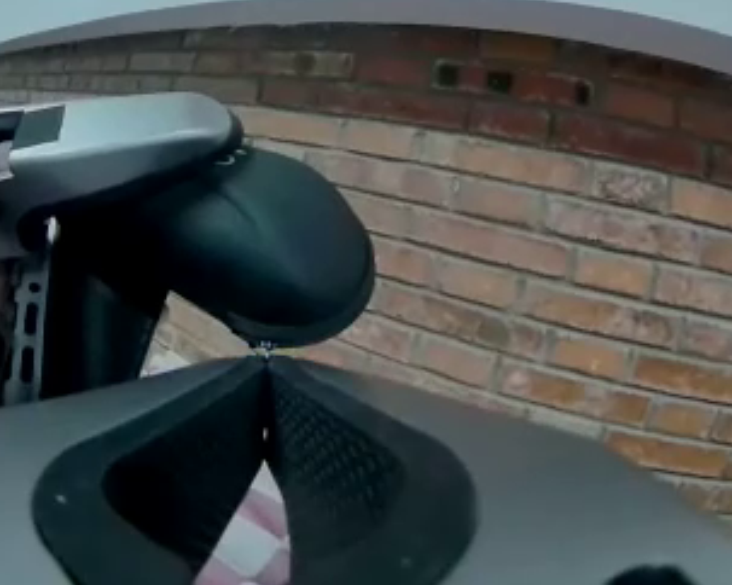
Q: What's the camera's distance to point [535, 238]?
A) 5.2 centimeters
B) 51.3 centimeters
C) 11.2 centimeters
D) 23.9 centimeters
A: B
Q: Could you check which is nearer to the camera, point [547, 228] or point [549, 6]?
A) point [549, 6]
B) point [547, 228]
A: A
Q: How much is the distance from point [539, 373] to point [549, 6]?
A) 25.9 centimeters
B) 47.8 centimeters
A: B
Q: the camera and point [266, 242] more than 20 centimeters apart?
A) No
B) Yes
A: A
